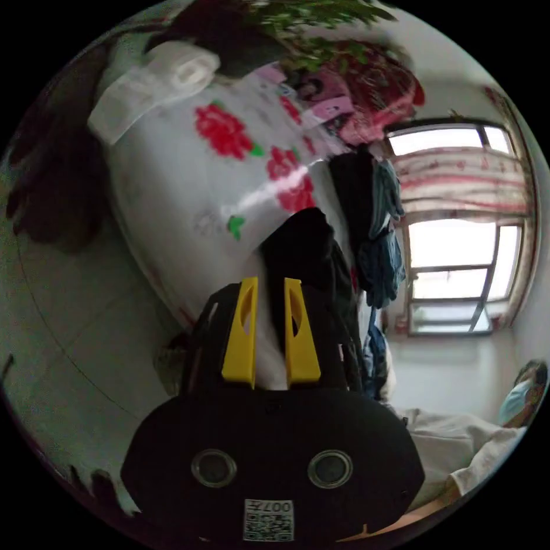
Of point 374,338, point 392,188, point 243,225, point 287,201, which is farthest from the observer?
point 374,338

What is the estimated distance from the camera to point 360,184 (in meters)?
0.62

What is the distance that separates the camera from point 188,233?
0.19 metres

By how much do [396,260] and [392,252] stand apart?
73mm

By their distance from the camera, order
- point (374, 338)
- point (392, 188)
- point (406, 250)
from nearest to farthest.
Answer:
point (392, 188), point (374, 338), point (406, 250)

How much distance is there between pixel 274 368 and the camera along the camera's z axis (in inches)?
11.42

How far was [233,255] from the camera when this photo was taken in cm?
23.9

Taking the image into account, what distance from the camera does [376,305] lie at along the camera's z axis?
2.663 feet

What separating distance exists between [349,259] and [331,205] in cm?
29.1

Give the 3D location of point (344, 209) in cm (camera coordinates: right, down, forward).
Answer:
(34.5, -32.7, 74.5)

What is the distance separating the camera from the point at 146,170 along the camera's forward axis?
0.492 feet

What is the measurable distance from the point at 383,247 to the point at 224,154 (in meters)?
0.76

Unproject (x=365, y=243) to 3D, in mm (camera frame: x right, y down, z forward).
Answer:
(465, -165, 766)

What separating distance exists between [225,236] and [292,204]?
22.6 cm

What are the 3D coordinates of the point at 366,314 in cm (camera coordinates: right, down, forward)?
(67.3, 29.1, 107.8)

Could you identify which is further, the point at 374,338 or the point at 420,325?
the point at 420,325

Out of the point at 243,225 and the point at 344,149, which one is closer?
the point at 243,225

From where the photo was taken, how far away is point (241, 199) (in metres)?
0.26

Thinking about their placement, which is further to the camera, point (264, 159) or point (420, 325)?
point (420, 325)

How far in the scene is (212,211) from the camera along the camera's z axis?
0.21 meters

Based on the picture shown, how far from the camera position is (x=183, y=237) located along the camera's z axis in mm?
191

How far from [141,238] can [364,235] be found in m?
0.88

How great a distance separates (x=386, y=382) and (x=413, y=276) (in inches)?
85.11
